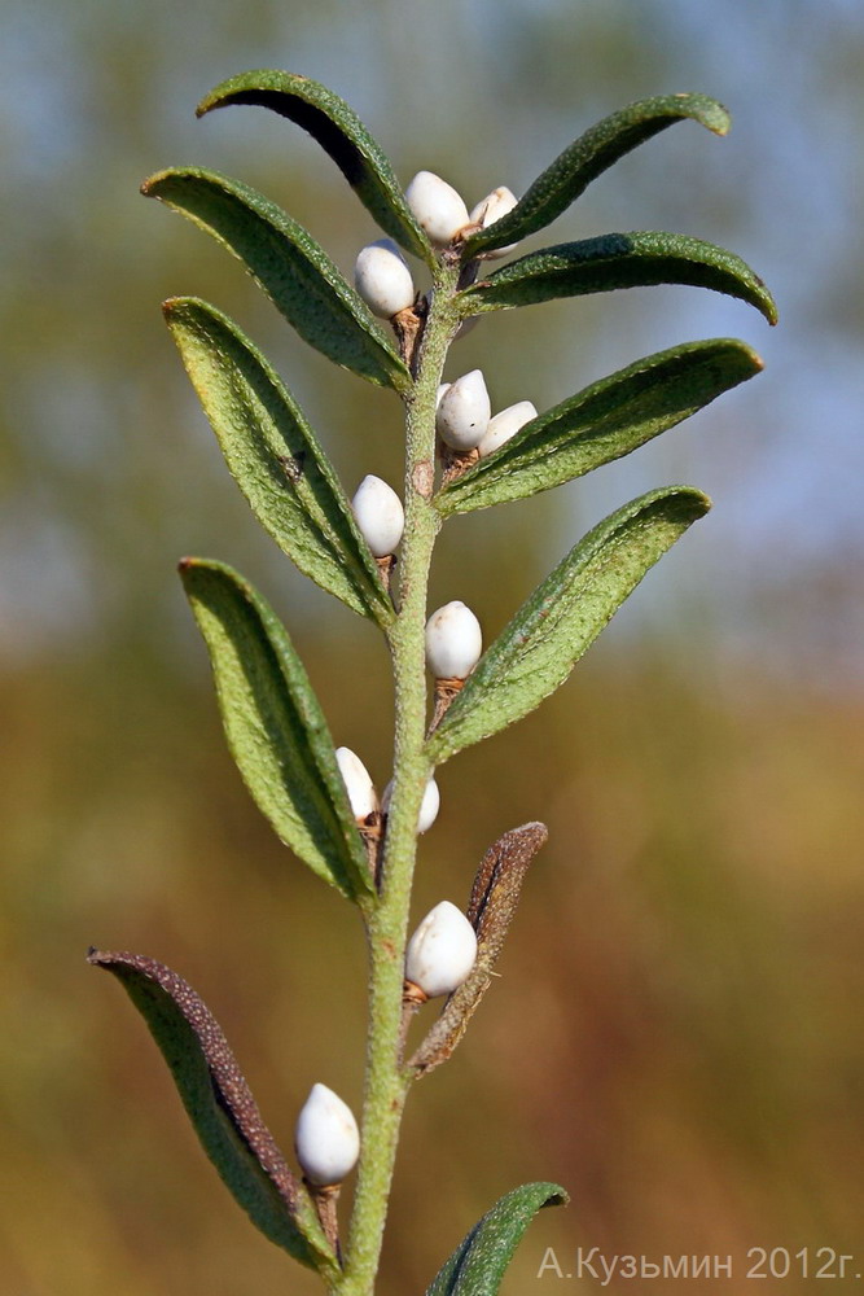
Q: distance between the green leaf at column 276, row 725 and the glossy white seed at column 325, row 1138? Measure in inches.
0.6 inches

how far between the spot at pixel column 381, row 533 and the spot at pixel column 490, row 914
Measure in inches.
0.6 inches

Could you tell me how far apart the spot at pixel column 285, row 259 and the spot at pixel column 584, row 455 really are? Measure in inches.
0.5 inches

What's the distance to the spot at pixel column 285, row 259 from the camera position? Measure in inches.
2.7 inches

